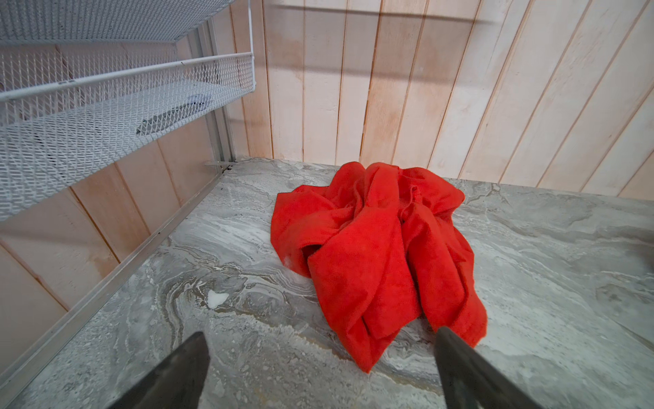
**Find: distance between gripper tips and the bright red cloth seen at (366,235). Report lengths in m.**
0.114 m

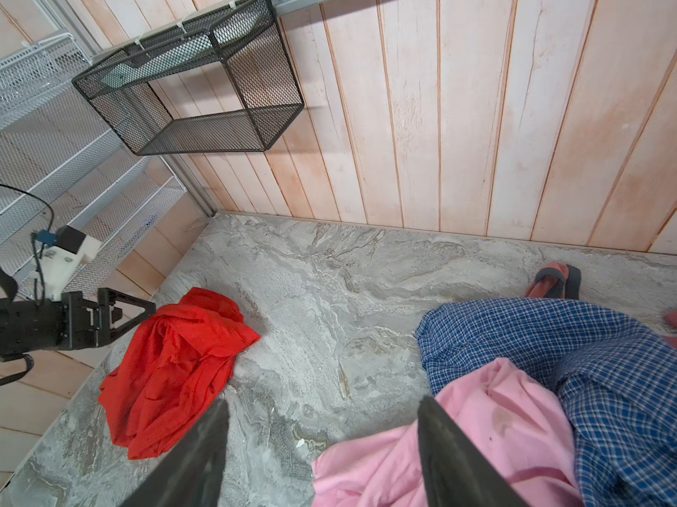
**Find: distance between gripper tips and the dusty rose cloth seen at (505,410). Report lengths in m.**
0.211 m

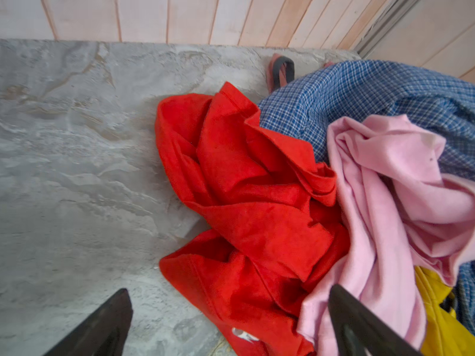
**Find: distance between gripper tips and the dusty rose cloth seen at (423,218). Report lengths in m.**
0.200 m

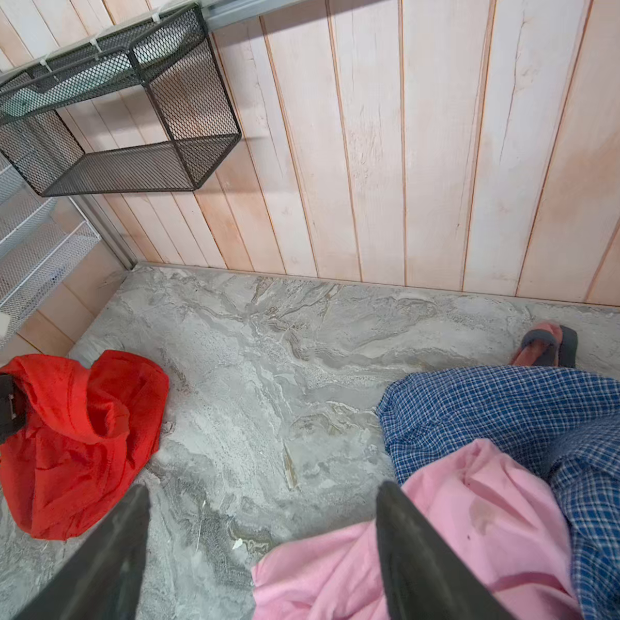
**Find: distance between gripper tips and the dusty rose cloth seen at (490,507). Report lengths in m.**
0.213 m

